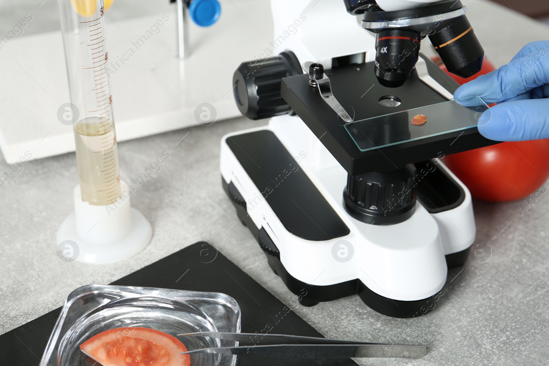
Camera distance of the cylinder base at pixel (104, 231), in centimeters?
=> Around 47.5 centimeters.
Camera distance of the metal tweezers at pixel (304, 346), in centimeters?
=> Around 41.5 centimeters.
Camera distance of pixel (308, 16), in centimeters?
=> Around 45.9 centimeters.
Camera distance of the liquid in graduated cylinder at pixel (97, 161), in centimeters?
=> Around 45.3 centimeters.
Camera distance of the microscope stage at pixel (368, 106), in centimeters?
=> Around 43.1 centimeters.
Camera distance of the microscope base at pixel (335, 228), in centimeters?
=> Around 44.4 centimeters.
